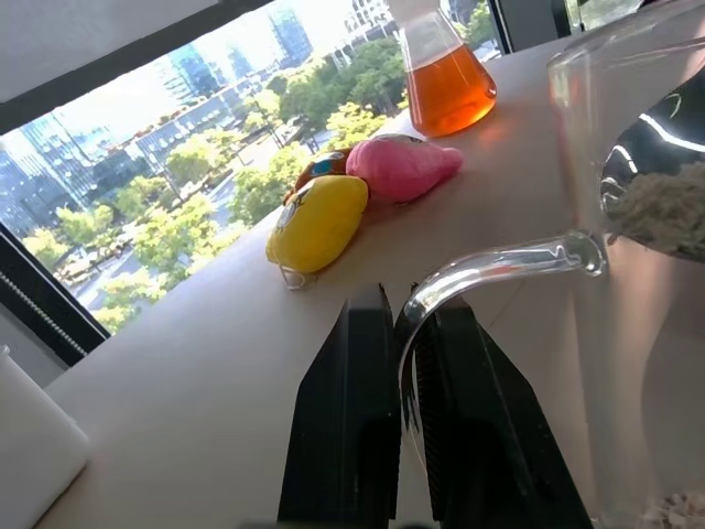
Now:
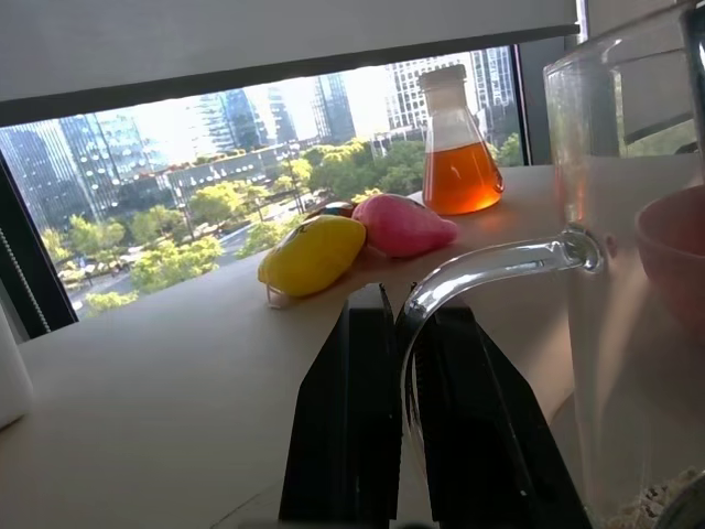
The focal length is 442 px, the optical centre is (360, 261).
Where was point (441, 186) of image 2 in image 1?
[429, 106]
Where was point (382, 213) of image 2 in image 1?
[380, 161]
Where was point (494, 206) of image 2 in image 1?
[489, 114]
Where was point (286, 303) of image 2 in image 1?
[304, 282]
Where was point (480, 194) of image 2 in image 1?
[473, 105]
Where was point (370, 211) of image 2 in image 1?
[366, 161]
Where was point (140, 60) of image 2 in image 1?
[65, 36]
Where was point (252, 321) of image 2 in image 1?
[276, 307]
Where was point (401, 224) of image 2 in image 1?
[401, 168]
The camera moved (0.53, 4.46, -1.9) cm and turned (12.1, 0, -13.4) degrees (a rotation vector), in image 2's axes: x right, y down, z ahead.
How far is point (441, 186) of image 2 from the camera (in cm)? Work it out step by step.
Match in image 1: (429, 106)
Lens distortion: small
With the camera's turn undone = (429, 106) rotated by (-12.1, 0, 13.4) degrees = (448, 223)
Parallax in y = 223 - 186 = 37 px
Pixels from centre = 223 - 261 = -38 px
Depth = (focal length × move down - pixels from centre × move ahead) / parallax = (442 × 4.46 - (-38) × (-1.9)) / 37 = (1971.32 - 72.2) / 37 = 1899.12 / 37 = 51.3 cm
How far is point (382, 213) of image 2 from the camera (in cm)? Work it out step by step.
Match in image 1: (380, 161)
Lens distortion: small
With the camera's turn undone = (380, 161) rotated by (-12.1, 0, 13.4) degrees = (391, 262)
Parallax in y = 262 - 213 = 49 px
Pixels from centre = 262 - 261 = 1 px
Depth = (focal length × move down - pixels from centre × move ahead) / parallax = (442 × 4.46 - 1 × (-1.9)) / 49 = (1971.32 - (-1.9)) / 49 = 1973.22 / 49 = 40.3 cm
